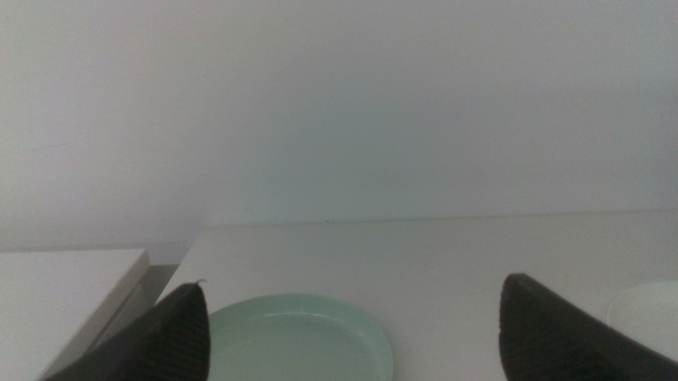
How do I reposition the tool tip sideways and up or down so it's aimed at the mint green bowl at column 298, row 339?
0.040 m left and 0.207 m down
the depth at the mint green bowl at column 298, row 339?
0.423 m
